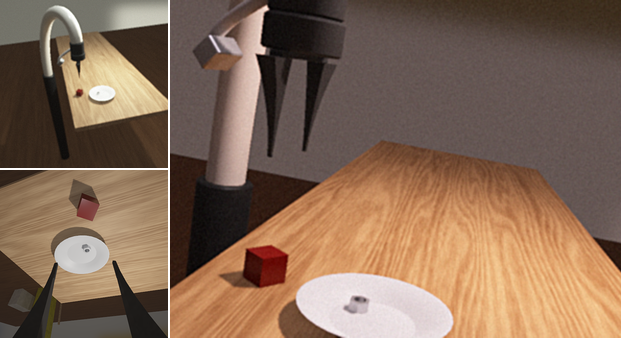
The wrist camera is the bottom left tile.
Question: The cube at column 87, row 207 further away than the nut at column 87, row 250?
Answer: No

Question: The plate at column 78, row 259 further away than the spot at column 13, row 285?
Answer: No

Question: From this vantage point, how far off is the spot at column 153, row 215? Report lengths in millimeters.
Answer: About 230 mm from the camera.

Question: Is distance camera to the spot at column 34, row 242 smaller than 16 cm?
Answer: No

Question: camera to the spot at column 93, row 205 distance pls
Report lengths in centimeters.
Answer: About 17.9 cm.

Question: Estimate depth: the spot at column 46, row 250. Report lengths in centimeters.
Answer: That's 29.0 cm.

